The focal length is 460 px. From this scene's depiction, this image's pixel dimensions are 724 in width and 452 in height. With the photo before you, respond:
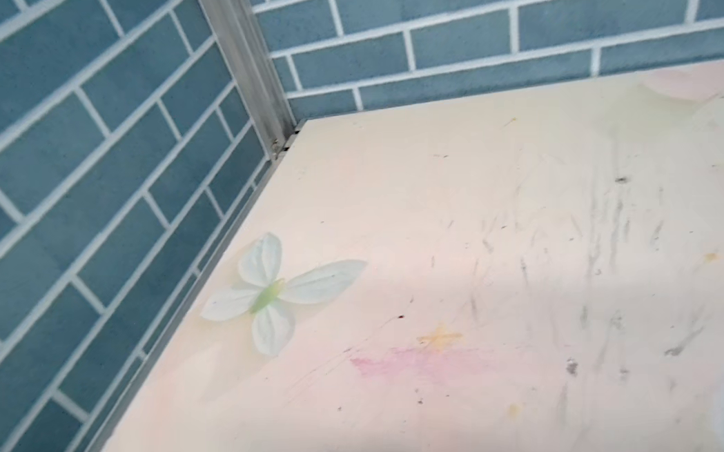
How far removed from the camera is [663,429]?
0.183 meters

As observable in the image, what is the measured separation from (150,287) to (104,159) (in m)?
0.103

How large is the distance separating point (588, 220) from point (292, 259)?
0.194 meters

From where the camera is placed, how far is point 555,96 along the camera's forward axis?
15.45 inches

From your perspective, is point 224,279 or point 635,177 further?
point 224,279

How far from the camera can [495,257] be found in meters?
0.279

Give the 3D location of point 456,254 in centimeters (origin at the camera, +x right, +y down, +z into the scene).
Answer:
(5.8, 1.9, 29.0)

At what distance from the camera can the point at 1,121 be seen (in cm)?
29.9

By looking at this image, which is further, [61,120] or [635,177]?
[61,120]

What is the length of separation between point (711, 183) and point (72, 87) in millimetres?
421

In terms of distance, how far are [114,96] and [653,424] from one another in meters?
0.408

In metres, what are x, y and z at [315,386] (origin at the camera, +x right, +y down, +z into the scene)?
(-0.026, 0.084, 0.246)

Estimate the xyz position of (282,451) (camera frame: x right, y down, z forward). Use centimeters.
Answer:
(-4.1, 10.8, 22.1)

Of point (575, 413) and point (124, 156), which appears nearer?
point (575, 413)

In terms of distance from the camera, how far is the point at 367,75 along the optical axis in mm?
477

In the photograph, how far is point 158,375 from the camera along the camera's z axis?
283 mm

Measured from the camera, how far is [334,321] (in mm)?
278

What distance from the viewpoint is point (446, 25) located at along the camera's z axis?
431mm

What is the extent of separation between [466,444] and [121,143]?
33.9 centimetres

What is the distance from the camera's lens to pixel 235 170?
20.05 inches

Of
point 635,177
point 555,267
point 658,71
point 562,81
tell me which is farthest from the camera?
point 562,81

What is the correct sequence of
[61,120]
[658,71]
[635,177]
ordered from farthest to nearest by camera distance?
1. [658,71]
2. [61,120]
3. [635,177]

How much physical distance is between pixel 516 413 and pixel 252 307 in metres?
0.180
